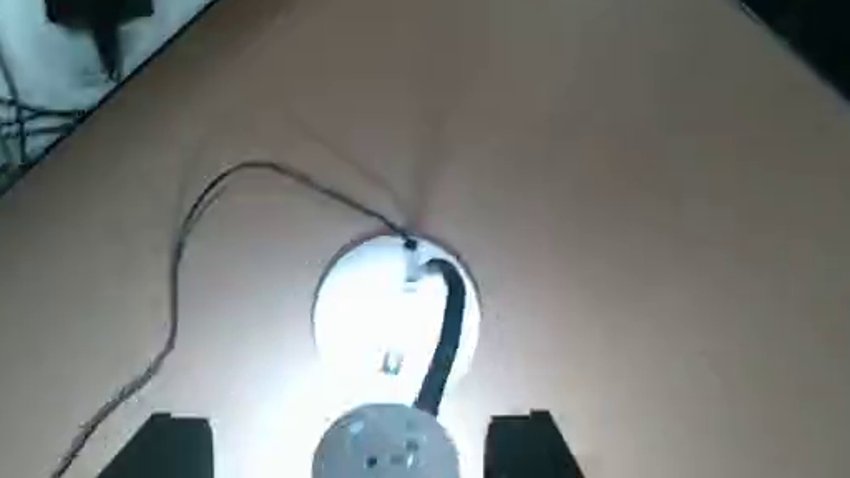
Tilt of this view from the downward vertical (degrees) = 13
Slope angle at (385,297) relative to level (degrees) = 1
